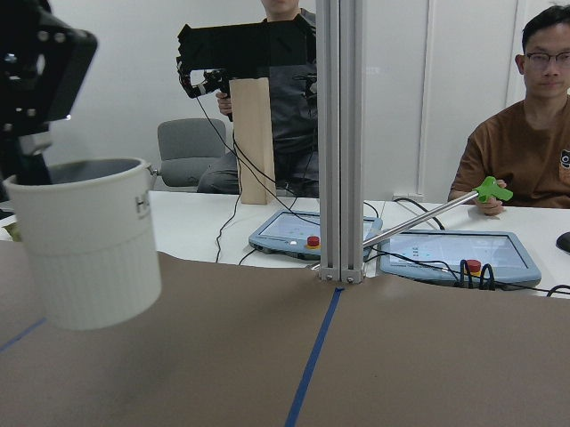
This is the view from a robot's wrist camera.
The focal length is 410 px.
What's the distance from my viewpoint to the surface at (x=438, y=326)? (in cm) Somewhere near 53.1 centimeters.
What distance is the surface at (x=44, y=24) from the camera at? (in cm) Estimated at 31.6 centimeters.
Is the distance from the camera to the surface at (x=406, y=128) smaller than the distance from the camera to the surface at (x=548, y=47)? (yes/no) No
